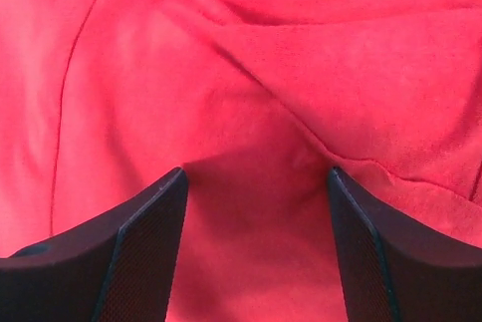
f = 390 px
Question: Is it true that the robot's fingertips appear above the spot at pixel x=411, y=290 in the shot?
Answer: yes

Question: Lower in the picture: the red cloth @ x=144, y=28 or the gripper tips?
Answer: the gripper tips

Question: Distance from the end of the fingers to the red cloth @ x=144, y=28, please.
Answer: 72 mm

